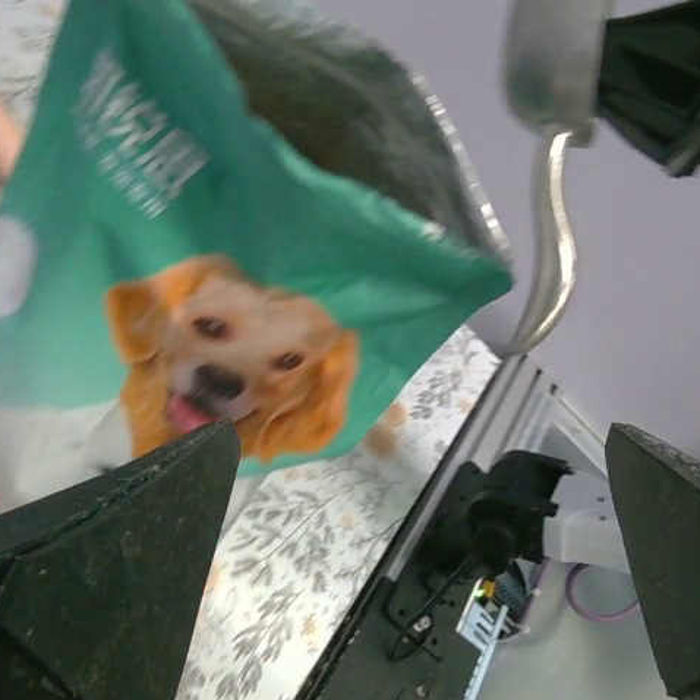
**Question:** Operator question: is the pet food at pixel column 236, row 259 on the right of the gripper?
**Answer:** No

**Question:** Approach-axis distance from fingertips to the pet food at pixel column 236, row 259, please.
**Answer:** About 4.2 in, forward only.

